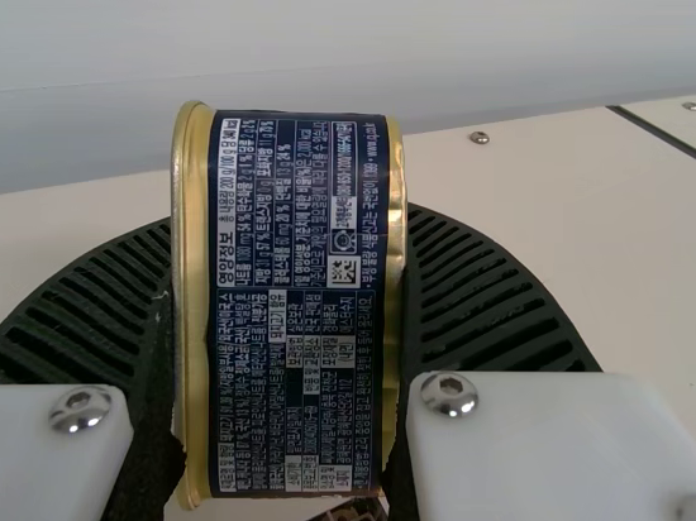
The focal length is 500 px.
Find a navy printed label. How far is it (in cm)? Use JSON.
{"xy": [296, 181], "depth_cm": 9.9}
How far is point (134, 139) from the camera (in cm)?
31.1
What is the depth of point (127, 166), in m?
0.319
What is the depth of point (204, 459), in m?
0.103
